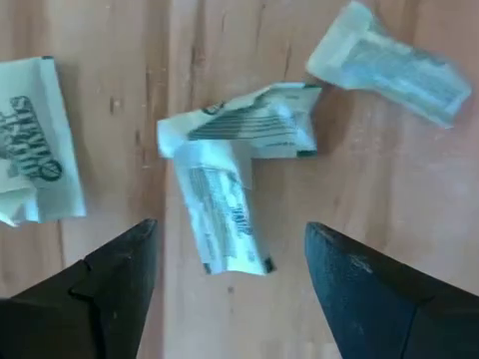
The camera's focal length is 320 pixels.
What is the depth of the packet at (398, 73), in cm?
12.1
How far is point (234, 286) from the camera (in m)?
0.146
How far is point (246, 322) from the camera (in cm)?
15.1
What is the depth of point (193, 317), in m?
0.150
